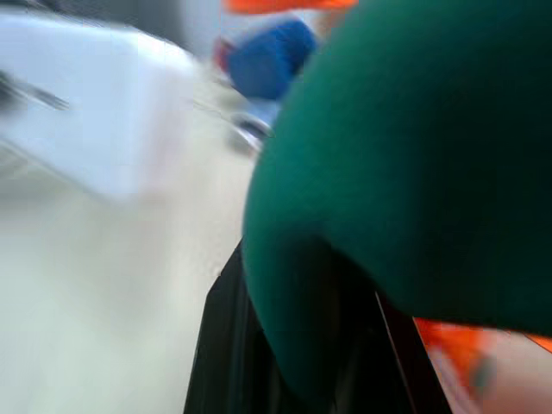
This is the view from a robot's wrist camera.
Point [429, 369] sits 6 centimetres from the camera.
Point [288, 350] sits 6 centimetres from the camera.
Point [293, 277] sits 6 centimetres from the camera.
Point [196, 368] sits 6 centimetres from the camera.
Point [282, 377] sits 6 centimetres from the camera.
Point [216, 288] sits 7 centimetres from the camera.
